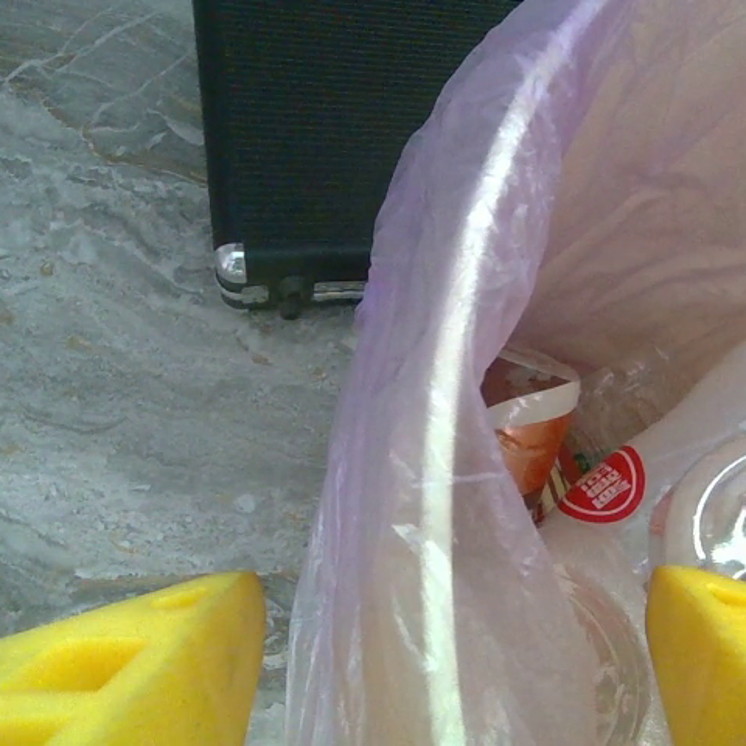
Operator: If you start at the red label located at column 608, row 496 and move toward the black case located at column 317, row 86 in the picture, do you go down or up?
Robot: Up.
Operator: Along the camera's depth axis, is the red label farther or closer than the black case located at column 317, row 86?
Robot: Closer.
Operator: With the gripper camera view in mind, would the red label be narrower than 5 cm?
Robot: Yes.
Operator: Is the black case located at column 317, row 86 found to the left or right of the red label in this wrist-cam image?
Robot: Left.
